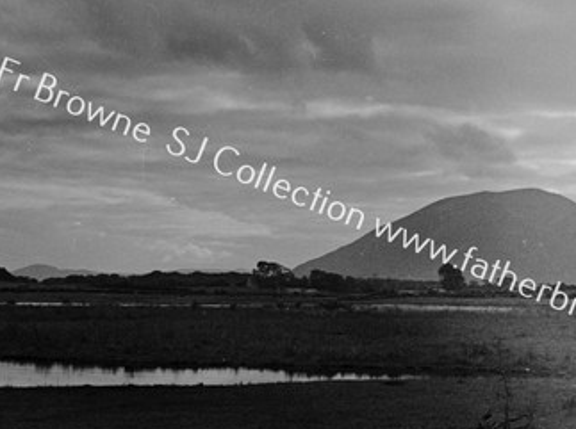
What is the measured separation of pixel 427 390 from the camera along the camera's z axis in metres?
22.1

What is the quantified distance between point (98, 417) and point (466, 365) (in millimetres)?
16906

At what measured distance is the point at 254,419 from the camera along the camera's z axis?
17.8 metres

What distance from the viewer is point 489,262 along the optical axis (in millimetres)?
29662

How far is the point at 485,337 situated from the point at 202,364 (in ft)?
45.0

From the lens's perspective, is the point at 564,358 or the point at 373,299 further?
the point at 373,299

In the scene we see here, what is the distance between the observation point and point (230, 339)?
40.9 meters

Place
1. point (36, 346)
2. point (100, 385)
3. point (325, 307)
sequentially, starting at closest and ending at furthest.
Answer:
point (100, 385), point (36, 346), point (325, 307)

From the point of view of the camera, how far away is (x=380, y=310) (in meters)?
63.5

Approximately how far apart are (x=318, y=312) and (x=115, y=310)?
15.6 meters

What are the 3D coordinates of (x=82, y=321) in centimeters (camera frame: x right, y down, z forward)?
(-1259, 665, 5333)

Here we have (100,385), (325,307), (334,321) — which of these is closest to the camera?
(100,385)

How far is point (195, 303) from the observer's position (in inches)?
3001

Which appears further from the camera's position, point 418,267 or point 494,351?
point 418,267

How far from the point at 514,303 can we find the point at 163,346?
4517cm

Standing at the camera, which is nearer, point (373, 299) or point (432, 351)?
point (432, 351)

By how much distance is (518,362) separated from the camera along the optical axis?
1171 inches

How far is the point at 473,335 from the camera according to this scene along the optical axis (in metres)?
41.7

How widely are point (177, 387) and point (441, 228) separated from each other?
1435cm

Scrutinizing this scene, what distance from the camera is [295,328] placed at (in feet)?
154

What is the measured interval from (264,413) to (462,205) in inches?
668

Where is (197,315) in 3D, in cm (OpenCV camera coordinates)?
(-615, 695, 5821)

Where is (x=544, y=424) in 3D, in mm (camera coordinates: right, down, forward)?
(4989, 4095, 16002)
